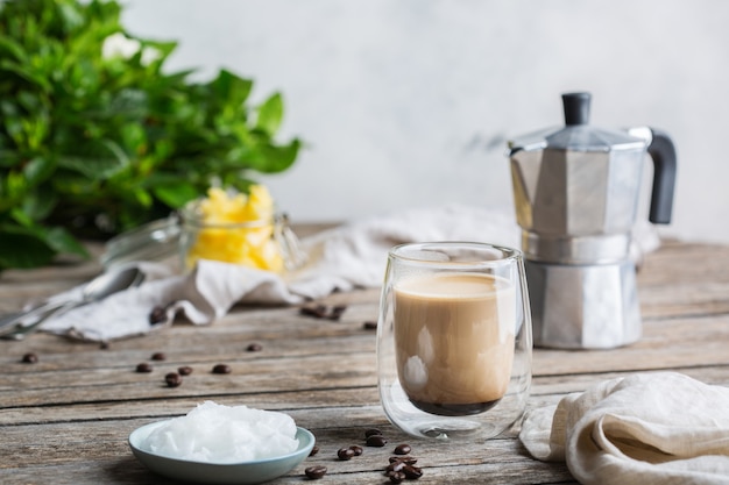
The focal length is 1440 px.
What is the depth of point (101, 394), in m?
0.831
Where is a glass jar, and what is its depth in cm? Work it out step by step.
Location: (207, 243)
Edge pixels: (107, 241), (298, 243)
Size in pixels = √((298 - 107)² + (243 - 241)²) = 191 px
Physical size ≈ 14.3 cm
Depth = focal length × physical size / size in pixels = 1440 × 14.3 / 191 = 107.8 cm
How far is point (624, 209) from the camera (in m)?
0.908
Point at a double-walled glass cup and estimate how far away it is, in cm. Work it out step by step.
Location: (454, 340)
Edge pixels: (454, 242), (454, 437)
Size in pixels = 437 - 242 = 195 px
Physical size ≈ 10.1 cm
Depth = focal length × physical size / size in pixels = 1440 × 10.1 / 195 = 74.6 cm
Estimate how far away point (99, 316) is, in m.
0.971
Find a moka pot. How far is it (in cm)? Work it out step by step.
Location: (585, 223)
Edge pixels: (578, 347), (589, 95)
Size in pixels = √((589 - 578)² + (347 - 95)²) = 252 px
Physical size ≈ 15.9 cm
Depth = focal length × physical size / size in pixels = 1440 × 15.9 / 252 = 90.9 cm
